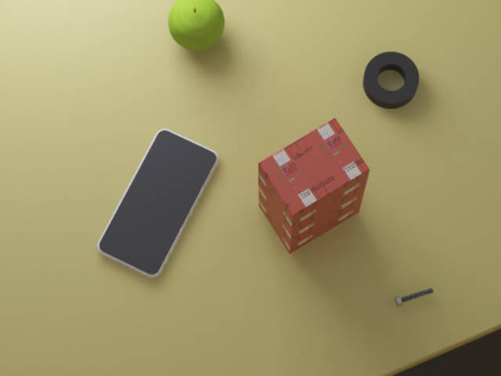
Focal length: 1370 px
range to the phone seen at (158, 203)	1.51 m
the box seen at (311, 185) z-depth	1.35 m
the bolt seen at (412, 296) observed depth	1.48 m
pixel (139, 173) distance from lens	1.52 m
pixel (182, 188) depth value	1.51 m
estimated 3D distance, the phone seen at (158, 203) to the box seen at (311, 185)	0.23 m
